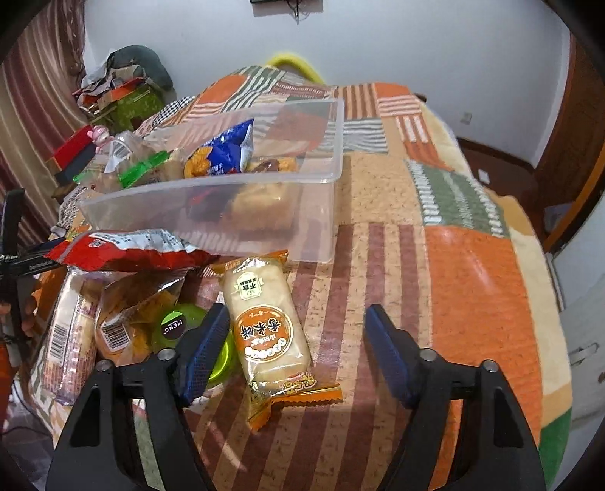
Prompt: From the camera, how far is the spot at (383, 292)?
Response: Looks like 14.2 cm.

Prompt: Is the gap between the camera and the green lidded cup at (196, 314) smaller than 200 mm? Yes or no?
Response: yes

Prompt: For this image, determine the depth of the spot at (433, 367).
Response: 6.2 cm from the camera.

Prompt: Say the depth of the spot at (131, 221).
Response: 16.1 cm, roughly.

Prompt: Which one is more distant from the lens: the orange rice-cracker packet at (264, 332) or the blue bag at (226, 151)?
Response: The blue bag lies farther out.

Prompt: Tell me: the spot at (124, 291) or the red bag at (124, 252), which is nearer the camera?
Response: The closer one is the red bag at (124, 252).

